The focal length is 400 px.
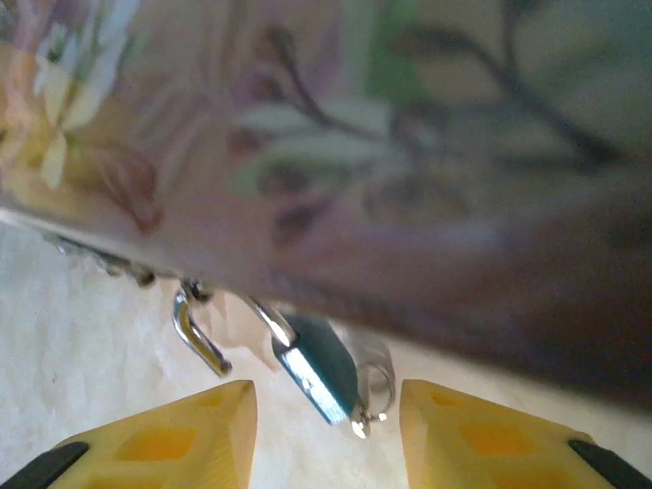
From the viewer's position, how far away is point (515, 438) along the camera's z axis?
0.07 metres

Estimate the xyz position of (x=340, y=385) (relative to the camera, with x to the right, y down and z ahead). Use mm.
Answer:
(3, 33, 96)

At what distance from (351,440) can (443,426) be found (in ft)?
0.18

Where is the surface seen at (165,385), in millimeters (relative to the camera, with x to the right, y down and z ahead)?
(-69, 58, 170)

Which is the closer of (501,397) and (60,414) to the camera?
(501,397)

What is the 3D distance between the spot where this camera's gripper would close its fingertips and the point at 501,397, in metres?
0.04

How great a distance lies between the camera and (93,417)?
0.654ft

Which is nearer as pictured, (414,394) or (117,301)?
(414,394)

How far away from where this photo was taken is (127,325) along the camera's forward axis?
0.19m

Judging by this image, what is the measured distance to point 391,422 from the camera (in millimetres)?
111

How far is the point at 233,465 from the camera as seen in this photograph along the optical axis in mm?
72

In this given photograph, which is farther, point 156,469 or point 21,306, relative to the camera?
point 21,306

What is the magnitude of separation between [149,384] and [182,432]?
0.12 metres

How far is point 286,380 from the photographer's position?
13.3 centimetres

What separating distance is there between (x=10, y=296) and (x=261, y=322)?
0.829 ft

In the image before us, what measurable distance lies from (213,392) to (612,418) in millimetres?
84

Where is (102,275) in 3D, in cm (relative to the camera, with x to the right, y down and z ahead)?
(-12.2, 1.5, 21.6)

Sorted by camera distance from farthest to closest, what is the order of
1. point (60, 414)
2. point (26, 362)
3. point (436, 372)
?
point (26, 362) → point (60, 414) → point (436, 372)

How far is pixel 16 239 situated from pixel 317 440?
0.30 m

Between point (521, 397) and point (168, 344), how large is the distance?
0.14 meters

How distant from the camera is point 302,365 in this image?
3.70 inches

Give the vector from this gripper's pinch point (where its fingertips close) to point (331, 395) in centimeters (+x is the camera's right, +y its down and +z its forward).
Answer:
(0.1, -0.1, 0.1)

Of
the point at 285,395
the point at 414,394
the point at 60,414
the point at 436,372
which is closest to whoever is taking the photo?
the point at 414,394

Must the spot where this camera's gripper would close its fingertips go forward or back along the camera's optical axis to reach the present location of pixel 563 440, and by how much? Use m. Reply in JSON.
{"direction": "back", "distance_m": 0.029}

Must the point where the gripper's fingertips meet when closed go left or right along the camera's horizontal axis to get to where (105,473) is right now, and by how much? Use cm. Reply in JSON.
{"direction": "left", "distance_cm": 3.3}

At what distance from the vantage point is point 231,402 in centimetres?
7.8

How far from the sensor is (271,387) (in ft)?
0.45
